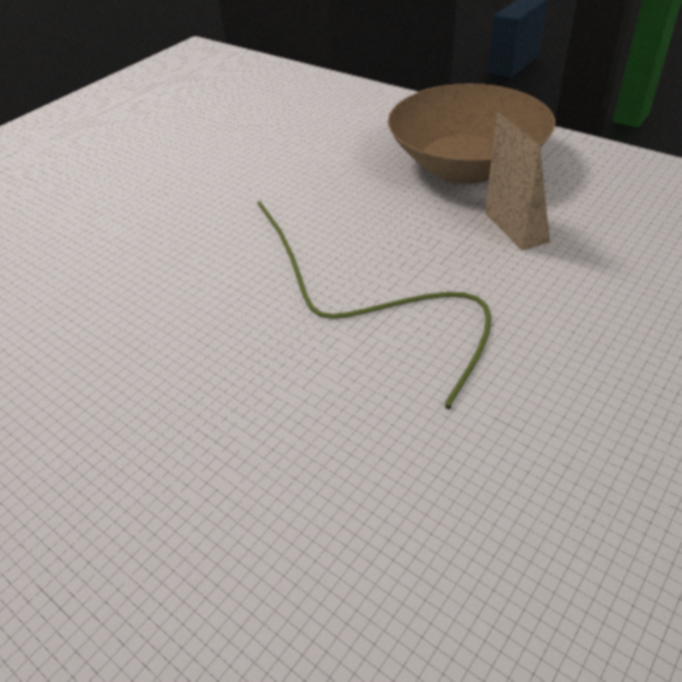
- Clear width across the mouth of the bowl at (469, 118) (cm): 15.5
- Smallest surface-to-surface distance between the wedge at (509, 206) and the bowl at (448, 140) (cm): 0.8
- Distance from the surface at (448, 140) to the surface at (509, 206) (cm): 16.3
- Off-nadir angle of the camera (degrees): 45
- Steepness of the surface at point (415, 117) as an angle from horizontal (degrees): 51
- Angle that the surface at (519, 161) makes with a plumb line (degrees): 0
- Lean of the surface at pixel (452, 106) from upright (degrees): 39
